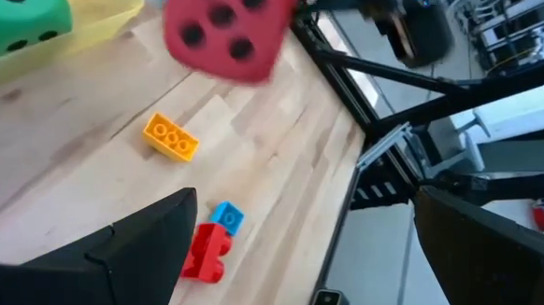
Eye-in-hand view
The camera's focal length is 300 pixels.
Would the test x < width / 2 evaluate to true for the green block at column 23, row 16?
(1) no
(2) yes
(2)
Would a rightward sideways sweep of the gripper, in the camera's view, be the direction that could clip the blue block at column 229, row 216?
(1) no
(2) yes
(1)
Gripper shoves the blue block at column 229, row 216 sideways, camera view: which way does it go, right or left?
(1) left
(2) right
(1)
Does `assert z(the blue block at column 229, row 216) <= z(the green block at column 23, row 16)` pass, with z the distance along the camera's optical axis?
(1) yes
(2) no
(2)
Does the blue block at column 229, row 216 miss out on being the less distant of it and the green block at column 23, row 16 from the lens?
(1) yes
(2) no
(1)
